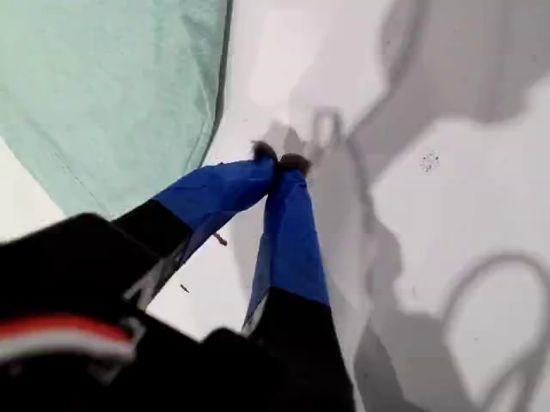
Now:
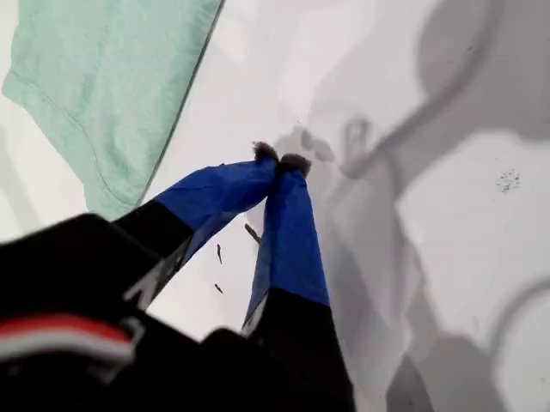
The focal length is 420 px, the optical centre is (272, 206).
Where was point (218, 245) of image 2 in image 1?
hidden
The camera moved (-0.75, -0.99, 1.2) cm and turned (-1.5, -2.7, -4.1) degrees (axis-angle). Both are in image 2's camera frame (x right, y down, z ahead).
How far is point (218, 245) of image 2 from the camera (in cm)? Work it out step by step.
In image 1: hidden, so can't triangulate
Estimated depth ≈ 20.3 cm
